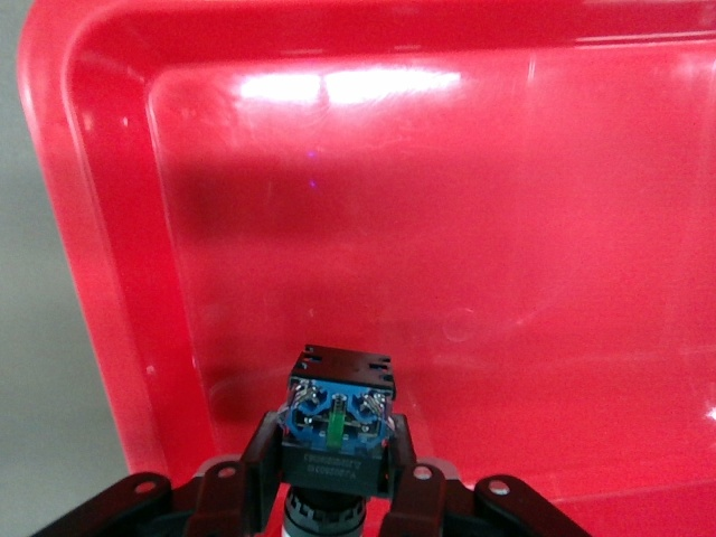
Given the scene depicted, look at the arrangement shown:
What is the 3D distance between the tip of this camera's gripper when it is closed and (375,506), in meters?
0.058

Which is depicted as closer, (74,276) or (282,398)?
(74,276)

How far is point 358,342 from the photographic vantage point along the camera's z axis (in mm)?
184

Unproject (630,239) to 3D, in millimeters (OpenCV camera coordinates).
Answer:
(114, -14, 183)

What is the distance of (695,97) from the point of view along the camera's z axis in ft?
0.546

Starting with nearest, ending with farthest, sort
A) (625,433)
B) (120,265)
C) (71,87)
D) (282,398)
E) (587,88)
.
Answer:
(71,87), (120,265), (587,88), (282,398), (625,433)

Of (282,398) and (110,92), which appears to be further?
(282,398)

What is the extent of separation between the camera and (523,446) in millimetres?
211

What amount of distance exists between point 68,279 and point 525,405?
20.3cm

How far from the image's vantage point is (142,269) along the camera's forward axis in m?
0.148

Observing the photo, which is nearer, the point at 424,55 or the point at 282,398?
the point at 424,55

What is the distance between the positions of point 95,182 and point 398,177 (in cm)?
10.1

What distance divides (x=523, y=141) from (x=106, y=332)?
0.538ft

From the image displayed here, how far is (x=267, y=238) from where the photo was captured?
6.57 inches

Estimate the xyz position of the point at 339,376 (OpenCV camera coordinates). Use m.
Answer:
(-0.007, 0.032, 0.135)

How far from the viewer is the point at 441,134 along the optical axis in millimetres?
162

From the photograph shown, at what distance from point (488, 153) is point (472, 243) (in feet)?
0.116

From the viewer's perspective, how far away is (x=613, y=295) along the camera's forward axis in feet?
0.624

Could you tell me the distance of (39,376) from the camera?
17.6 cm

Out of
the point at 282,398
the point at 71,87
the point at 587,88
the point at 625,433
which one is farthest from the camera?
the point at 625,433

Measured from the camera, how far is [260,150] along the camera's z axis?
0.157 metres

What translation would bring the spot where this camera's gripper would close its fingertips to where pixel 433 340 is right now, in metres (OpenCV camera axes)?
(0.042, -0.033, 0.024)

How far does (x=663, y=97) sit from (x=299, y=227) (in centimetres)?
14.9

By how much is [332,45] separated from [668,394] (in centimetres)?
21.9

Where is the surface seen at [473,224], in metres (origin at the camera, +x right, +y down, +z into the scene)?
(0.045, -0.020, 0.174)

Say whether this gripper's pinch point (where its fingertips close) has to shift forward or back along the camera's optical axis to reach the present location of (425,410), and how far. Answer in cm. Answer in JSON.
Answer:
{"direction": "forward", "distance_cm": 3.4}

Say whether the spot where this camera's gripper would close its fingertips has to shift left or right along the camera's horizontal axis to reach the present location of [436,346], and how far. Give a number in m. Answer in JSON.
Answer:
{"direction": "right", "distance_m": 0.043}
